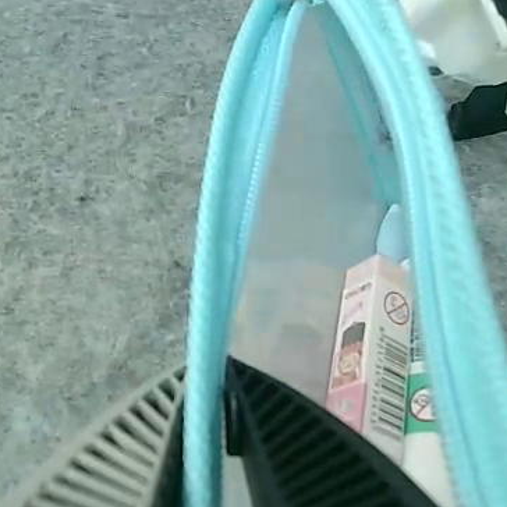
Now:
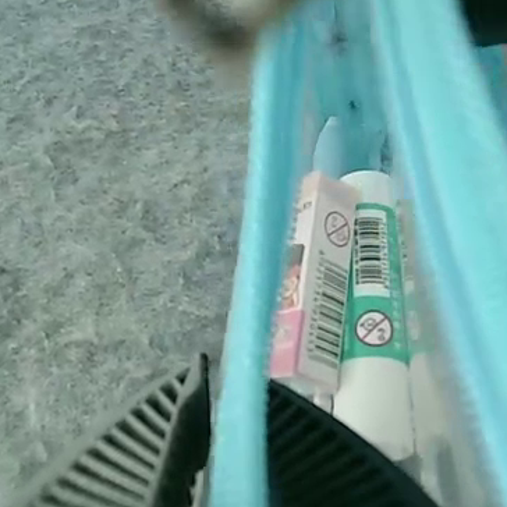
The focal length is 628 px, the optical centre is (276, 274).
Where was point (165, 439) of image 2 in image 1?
on the gripper
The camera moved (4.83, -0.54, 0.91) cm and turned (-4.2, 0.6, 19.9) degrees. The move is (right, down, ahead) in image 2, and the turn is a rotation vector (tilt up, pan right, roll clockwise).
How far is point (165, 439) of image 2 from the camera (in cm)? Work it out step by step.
In image 1: it moves with the camera, so can't triangulate
Depth ≈ 10.2 cm
